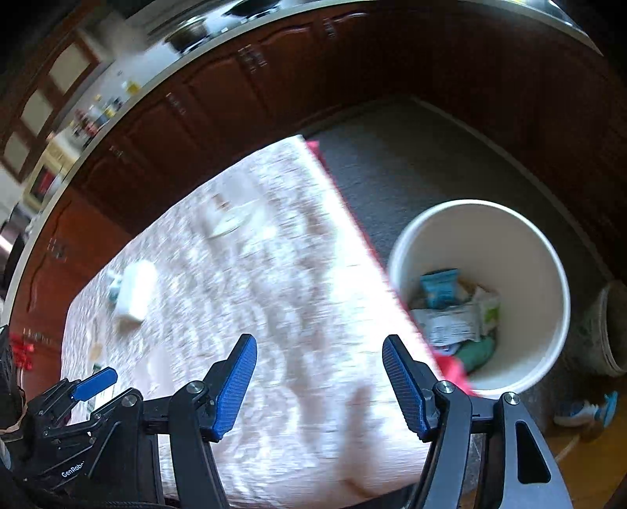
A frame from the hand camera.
(1) What margin of depth does the grey floor at x=412, y=157 have over the white bin at x=478, y=212, in millimetres? Tell me briefly.
Solution: Something like 663 mm.
(2) what is distance between the white box at x=135, y=290 and the grey floor at x=412, y=157
(Unit: millimetres) Tell me briefly.
Solution: About 1120 mm, straight-line.
(3) Compare the depth of point x=418, y=235 and point x=483, y=272. Which is farther? Tell me briefly.
Solution: Point x=483, y=272 is further away.
(4) Point x=432, y=277 and the white bin at x=478, y=212: distance, in millimetres? Tell me briefly.
Solution: Roughly 167 mm in a straight line.
(5) What's the distance from my viewpoint to the white box at x=135, y=290, in millimetres? Tell me briefly.
Solution: 262 mm.
(6) From the camera's point of view, is point x=422, y=148 more than 500 mm away?
Solution: yes
(7) Depth to point x=142, y=207, please. (Unit: millimetres) Tell me briefly.
Solution: Roughly 1117 mm from the viewpoint.
(8) How far does point x=258, y=434 lie from the point of view of this shot, in millimetres? Tell me briefly.
Solution: About 140 mm from the camera.
